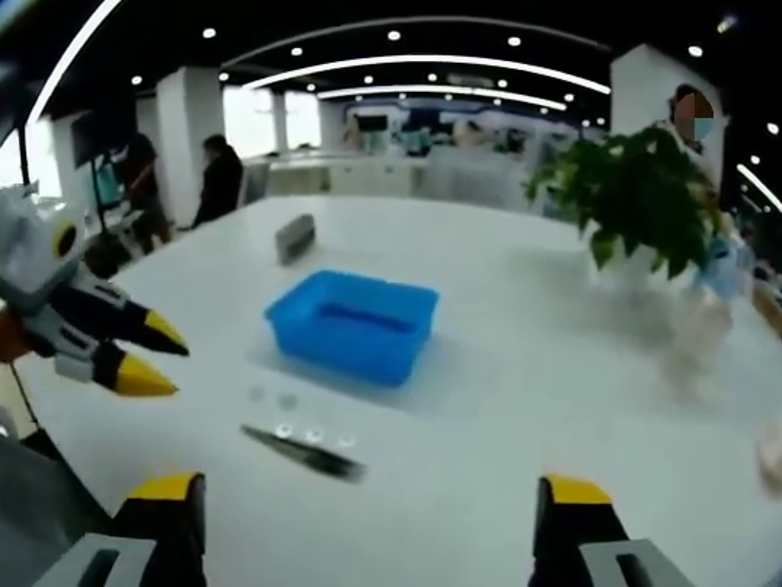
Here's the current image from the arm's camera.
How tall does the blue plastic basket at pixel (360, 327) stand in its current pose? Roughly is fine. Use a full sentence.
In this pose, the height of the blue plastic basket at pixel (360, 327) is 5 centimeters.
